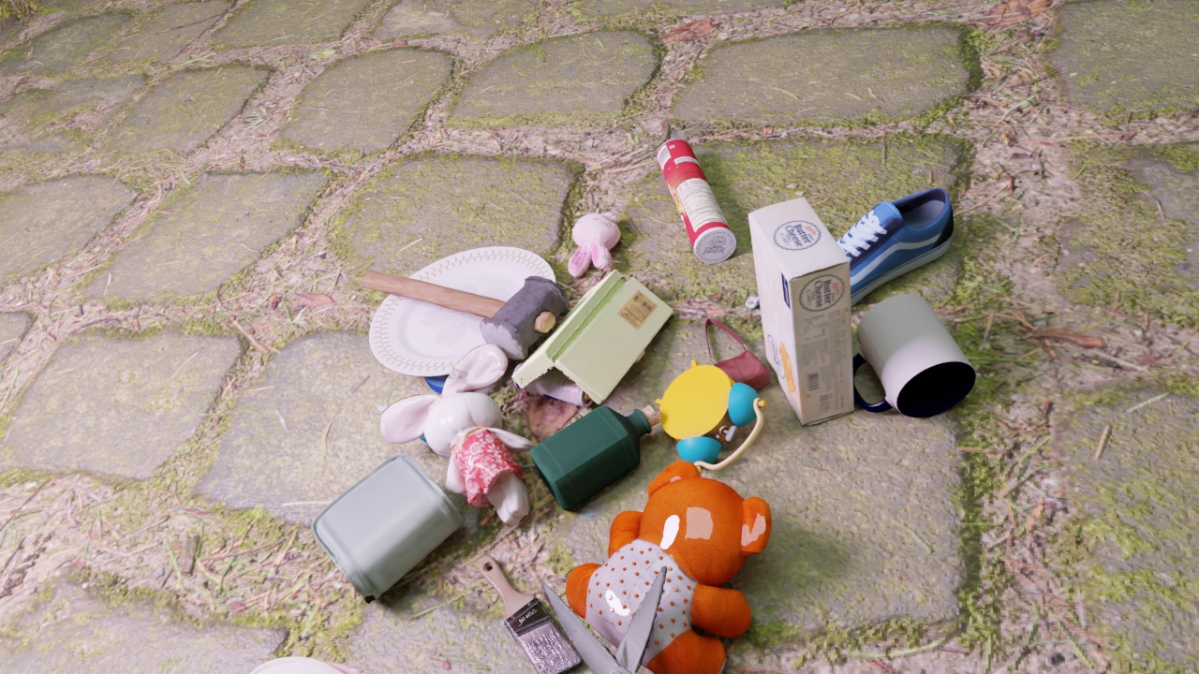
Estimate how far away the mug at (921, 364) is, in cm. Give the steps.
Edges: (914, 294), (914, 417)
Real size ~ 12.2 cm
Size in pixels = 417 - 294 = 123 px
Focal length ~ 860 px
Distance = focal length * real size / size in pixels = 860 * 12.2 / 123 = 85.3 cm
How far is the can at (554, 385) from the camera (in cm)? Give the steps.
Edges: (526, 386), (592, 404)
Real size ~ 7.7 cm
Size in pixels = sqrt((592 - 526)**2 + (404 - 386)**2) = 68 px
Distance = focal length * real size / size in pixels = 860 * 7.7 / 68 = 97.4 cm
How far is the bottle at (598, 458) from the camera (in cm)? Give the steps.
Edges: (543, 480), (648, 414)
Real size ~ 12.6 cm
Size in pixels = sqrt((648 - 543)**2 + (480 - 414)**2) = 124 px
Distance = focal length * real size / size in pixels = 860 * 12.6 / 124 = 87.4 cm
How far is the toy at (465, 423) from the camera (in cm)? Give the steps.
Edges: (425, 394), (515, 526)
Real size ~ 16.5 cm
Size in pixels = sqrt((515 - 425)**2 + (526 - 394)**2) = 160 px
Distance = focal length * real size / size in pixels = 860 * 16.5 / 160 = 88.7 cm
